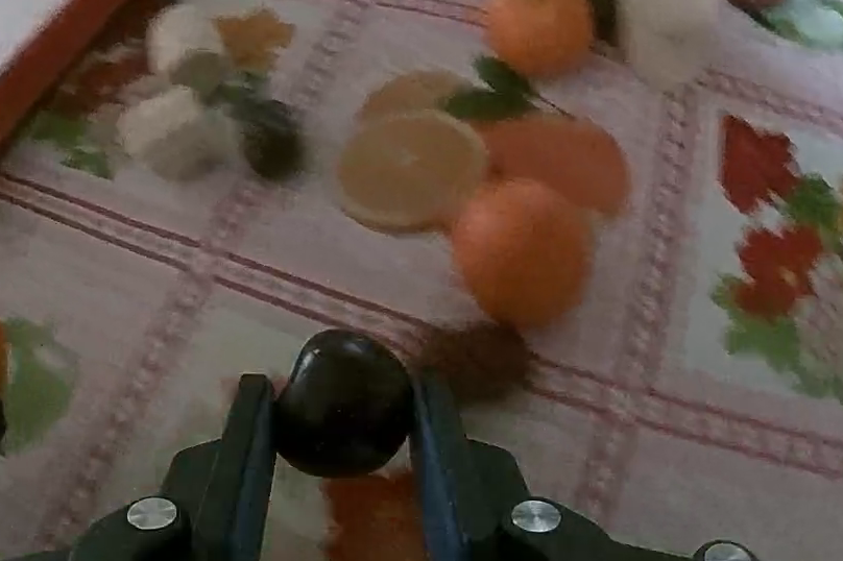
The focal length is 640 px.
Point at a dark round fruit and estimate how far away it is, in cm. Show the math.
Location: (345, 405)
Opposite edges: (312, 475), (380, 342)
Apparent size = √((380 - 312)² + (475 - 342)²) = 149 px
Real size ≈ 2.8 cm
Depth = focal length · real size / apparent size = 640 · 2.8 / 149 = 12.0 cm
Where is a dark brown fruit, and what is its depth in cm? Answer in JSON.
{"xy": [481, 352], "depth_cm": 14.8}
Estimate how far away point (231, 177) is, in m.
0.201
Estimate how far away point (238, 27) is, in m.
0.239
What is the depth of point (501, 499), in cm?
8.3
